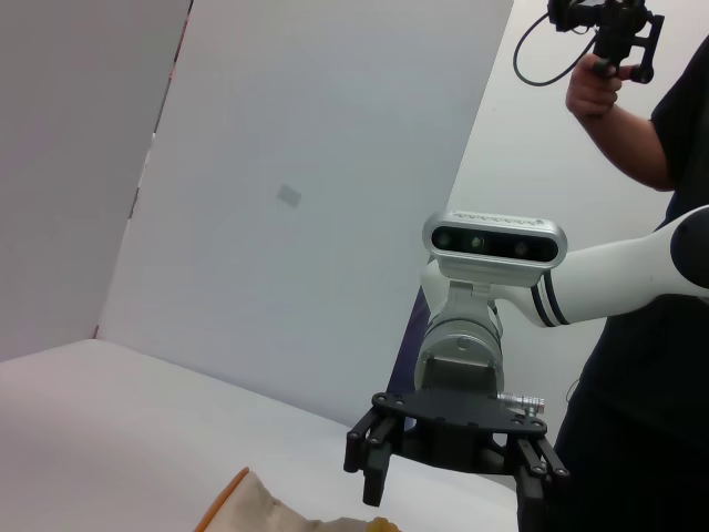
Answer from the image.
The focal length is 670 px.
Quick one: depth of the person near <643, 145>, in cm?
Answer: 84.7
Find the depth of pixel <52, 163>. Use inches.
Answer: 29.4
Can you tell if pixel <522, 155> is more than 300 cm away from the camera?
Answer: No.
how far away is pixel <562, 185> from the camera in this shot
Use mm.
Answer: 1418
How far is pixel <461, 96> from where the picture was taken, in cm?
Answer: 90.8
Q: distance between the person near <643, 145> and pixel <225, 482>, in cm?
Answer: 63.4
